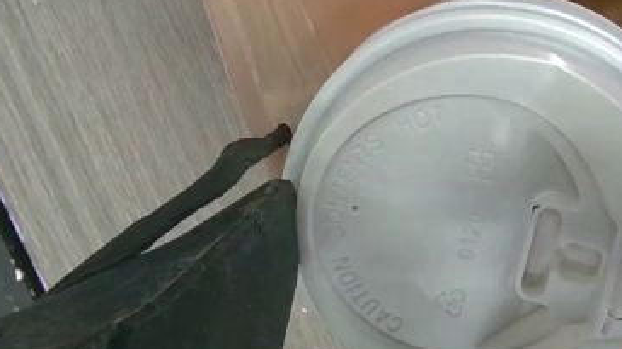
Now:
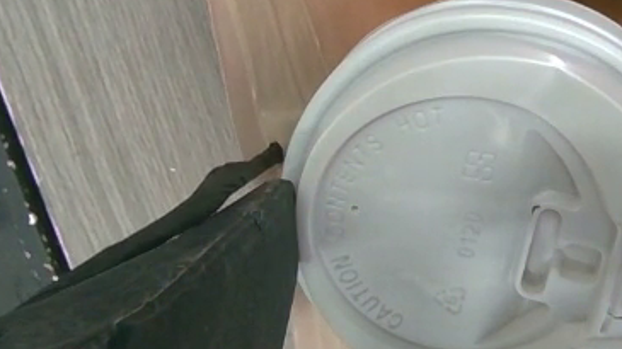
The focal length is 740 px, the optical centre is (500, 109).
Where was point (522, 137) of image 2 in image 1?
moved
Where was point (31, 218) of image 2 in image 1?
[18, 274]
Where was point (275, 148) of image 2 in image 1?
moved
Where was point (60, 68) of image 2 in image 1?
[36, 125]
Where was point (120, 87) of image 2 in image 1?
[97, 139]
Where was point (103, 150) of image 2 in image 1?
[84, 202]
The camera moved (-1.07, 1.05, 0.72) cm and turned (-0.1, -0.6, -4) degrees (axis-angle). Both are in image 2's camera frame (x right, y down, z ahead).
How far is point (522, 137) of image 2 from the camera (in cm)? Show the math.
Match in image 1: it moved, so can't triangulate
Depth by eye ≈ 13.6 cm
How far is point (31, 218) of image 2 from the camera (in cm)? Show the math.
Match in image 1: (18, 274)
Lens distortion: too large to triangulate
Depth by eye ≈ 34.5 cm
